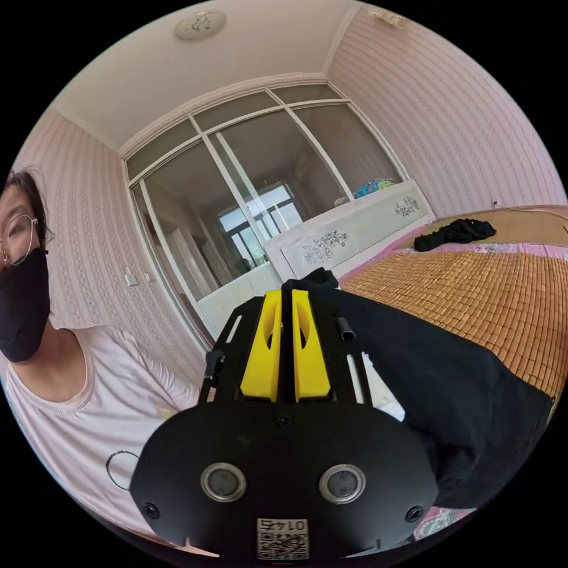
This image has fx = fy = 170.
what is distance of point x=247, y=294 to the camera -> Looks like 167.2 cm.
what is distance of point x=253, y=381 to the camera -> Looks like 6.1 cm.
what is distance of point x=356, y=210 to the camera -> Looks like 144.3 cm.
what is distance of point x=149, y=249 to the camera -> Looks like 154.5 cm.
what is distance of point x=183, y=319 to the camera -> Looks like 170.5 cm.
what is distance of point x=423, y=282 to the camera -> Looks like 67.5 cm.
